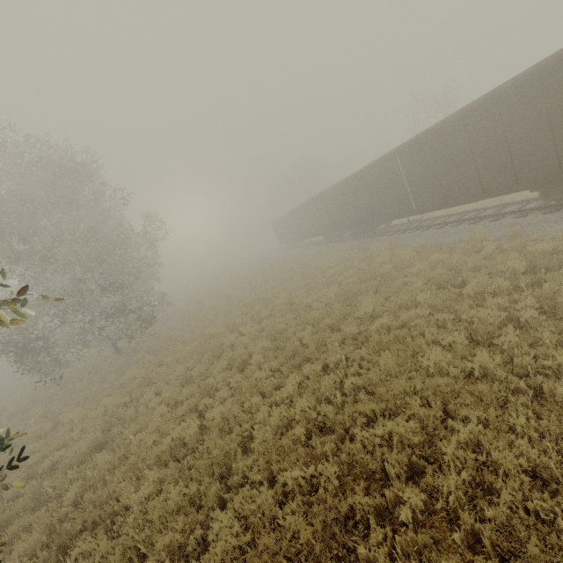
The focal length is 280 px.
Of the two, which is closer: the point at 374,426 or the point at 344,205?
the point at 374,426

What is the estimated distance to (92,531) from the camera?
5.83 metres

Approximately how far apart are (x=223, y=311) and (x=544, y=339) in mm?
17048

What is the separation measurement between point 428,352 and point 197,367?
8672mm

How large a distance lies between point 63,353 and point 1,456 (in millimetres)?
6225

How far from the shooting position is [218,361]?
11602 millimetres

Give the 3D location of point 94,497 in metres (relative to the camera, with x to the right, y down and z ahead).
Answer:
(-4.14, 4.79, 6.24)

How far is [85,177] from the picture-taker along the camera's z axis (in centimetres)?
1809

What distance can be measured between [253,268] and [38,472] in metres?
33.3

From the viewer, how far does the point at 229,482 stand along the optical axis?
5348mm

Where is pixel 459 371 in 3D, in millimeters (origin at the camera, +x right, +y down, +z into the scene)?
(3359, 1700, 5309)

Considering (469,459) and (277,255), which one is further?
(277,255)

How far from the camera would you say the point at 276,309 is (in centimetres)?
1468

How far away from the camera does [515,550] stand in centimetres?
293

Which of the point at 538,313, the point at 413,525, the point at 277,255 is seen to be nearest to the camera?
the point at 413,525

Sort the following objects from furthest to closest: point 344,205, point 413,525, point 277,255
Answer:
point 277,255 > point 344,205 > point 413,525

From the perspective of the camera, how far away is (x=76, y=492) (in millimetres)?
6918

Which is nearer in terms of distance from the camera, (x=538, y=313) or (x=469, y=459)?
(x=469, y=459)

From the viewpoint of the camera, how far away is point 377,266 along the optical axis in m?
14.6

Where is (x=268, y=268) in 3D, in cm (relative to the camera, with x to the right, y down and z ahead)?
(-145, -145, 3203)

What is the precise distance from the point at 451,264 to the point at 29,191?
79.9 feet

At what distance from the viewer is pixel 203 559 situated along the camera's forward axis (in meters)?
4.23
